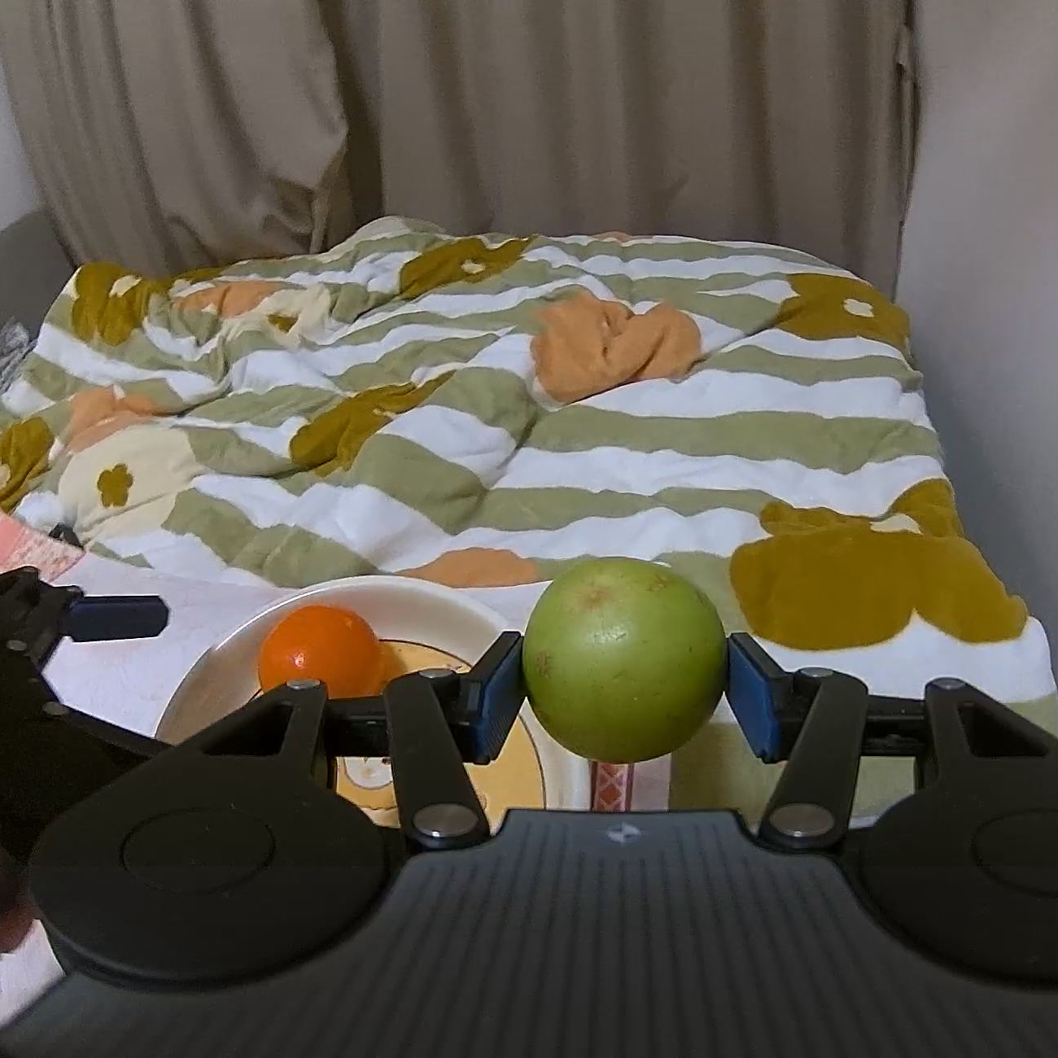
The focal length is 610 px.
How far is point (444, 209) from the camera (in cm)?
119.5
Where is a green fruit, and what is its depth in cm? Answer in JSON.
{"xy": [623, 648], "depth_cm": 11.5}
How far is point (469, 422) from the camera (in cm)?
64.9
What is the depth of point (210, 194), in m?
1.01
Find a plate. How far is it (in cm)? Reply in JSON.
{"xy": [430, 626], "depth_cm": 26.4}
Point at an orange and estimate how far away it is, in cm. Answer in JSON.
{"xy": [330, 644], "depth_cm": 22.8}
